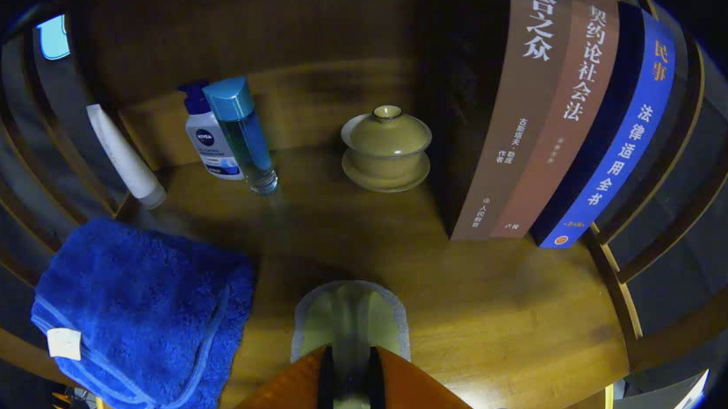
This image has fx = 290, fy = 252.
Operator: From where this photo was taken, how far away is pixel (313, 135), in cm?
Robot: About 32.7 cm.
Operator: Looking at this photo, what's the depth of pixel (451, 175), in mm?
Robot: I'd estimate 228 mm.
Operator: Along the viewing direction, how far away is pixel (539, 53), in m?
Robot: Looks like 0.102 m.
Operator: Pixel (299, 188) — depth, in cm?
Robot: It's roughly 29.6 cm from the lens.
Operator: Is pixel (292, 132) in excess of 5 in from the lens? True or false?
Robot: True
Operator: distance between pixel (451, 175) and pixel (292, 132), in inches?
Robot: Estimated: 7.6 in.
